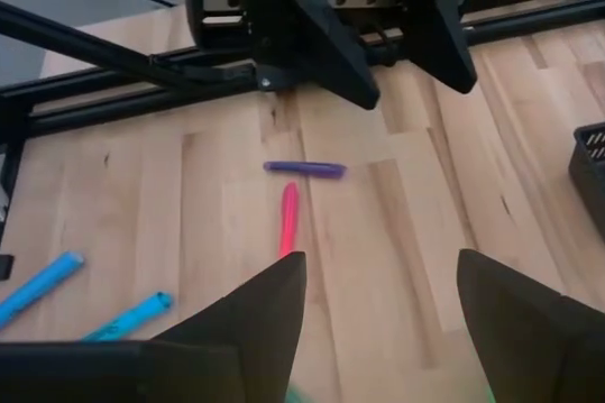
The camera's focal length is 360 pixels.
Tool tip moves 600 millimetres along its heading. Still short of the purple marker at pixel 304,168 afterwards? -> Nope
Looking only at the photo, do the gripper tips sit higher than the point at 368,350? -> Yep
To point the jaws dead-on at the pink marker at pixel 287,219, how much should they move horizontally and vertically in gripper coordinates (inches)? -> Left: 2.8 inches, down: 3.4 inches
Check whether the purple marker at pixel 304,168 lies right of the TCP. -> Nope
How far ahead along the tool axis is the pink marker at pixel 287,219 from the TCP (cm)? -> 23.7 centimetres
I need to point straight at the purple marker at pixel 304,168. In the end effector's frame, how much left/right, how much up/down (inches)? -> Left: 2.3 inches, down: 1.7 inches
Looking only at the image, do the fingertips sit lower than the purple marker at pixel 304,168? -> Yep
